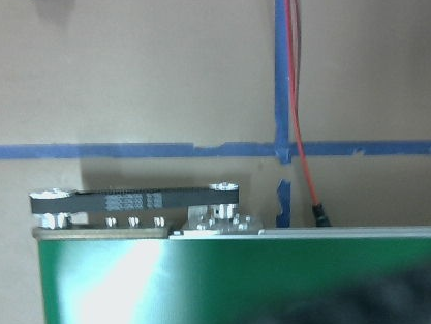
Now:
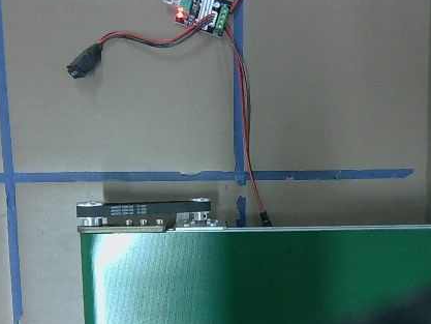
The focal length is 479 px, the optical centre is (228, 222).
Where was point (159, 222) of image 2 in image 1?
[158, 221]
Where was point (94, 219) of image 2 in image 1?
[57, 218]
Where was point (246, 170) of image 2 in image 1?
[293, 140]
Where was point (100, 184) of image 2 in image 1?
[77, 163]
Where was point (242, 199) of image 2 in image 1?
[286, 185]
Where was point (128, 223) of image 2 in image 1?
[111, 223]
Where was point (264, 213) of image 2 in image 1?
[318, 207]
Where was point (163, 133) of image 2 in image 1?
[168, 84]
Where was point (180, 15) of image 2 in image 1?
out of view
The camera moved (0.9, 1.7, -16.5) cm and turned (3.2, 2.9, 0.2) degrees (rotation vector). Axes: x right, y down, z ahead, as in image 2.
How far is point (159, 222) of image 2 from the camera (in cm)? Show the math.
In image 1: (158, 221)
Lens distortion: small
Corrected for the turn = (158, 221) rotated by (-3.2, -2.9, -0.2) degrees = (133, 248)
Shift in x = 133 - 159 = -26 px
Pixels from centre = 133 - 228 = -95 px
Depth = (focal length * move right - pixels from centre * move ahead) / shift = (479 * 0.9 - (-95) * (-16.5)) / (-26) = (431.1 - 1567.5) / (-26) = -1136.4 / (-26) = 43.7 cm
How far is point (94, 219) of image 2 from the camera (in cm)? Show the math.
In image 1: (57, 218)
Lens distortion: small
Corrected for the turn = (57, 218) rotated by (-3.2, -2.9, -0.2) degrees = (29, 246)
Shift in x = 29 - 94 = -65 px
Pixels from centre = 29 - 228 = -199 px
Depth = (focal length * move right - pixels from centre * move ahead) / shift = (479 * 0.9 - (-199) * (-16.5)) / (-65) = (431.1 - 3283.5) / (-65) = -2852.4 / (-65) = 43.9 cm
